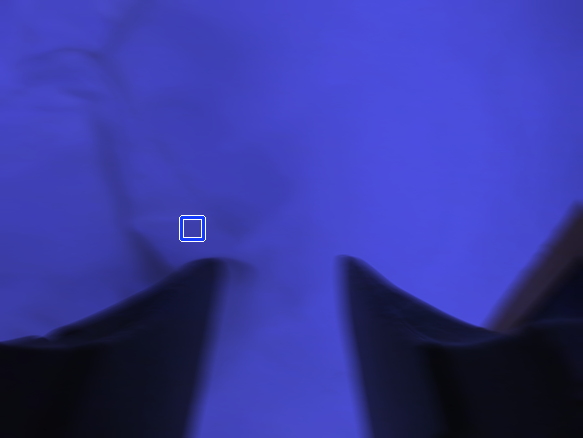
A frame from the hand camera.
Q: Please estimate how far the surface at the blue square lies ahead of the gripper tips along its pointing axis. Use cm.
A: 2.0 cm
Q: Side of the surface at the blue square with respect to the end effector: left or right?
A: left
